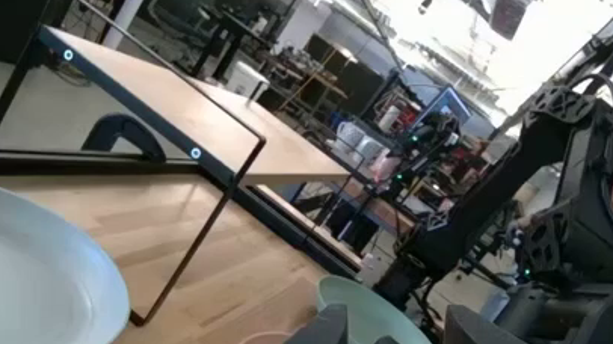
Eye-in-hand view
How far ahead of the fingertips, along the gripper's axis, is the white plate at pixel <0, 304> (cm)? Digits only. 19.2
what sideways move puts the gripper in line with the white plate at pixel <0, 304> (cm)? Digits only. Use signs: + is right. -24.9
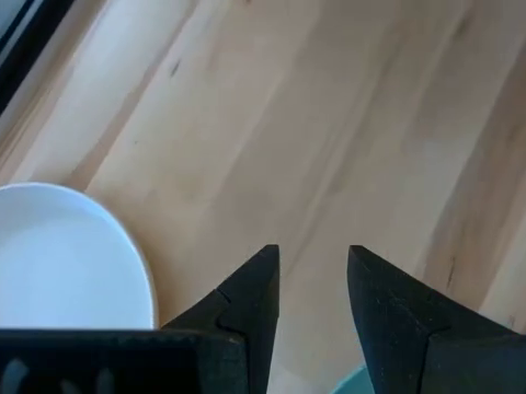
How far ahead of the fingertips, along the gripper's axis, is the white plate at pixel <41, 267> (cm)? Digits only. 11.6
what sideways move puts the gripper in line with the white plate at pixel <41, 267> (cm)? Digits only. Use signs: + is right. -18.1
